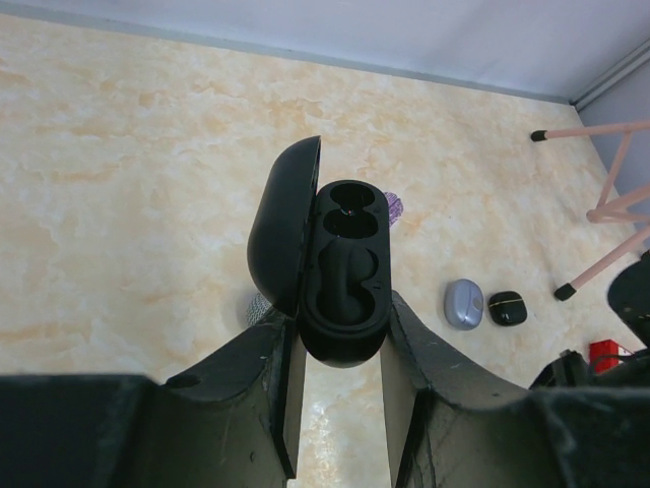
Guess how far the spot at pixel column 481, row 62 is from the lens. About 75.6 cm
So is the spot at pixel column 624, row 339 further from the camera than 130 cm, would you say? No
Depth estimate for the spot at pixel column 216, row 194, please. About 46.5 cm
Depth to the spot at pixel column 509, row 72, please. About 79.9 cm
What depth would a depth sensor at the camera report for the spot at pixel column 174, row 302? About 40.2 cm
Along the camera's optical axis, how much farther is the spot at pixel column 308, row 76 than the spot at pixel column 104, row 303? About 21.8 cm
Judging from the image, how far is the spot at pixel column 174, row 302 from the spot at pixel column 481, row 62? About 65.7 cm
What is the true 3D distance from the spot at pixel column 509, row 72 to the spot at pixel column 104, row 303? About 77.1 cm
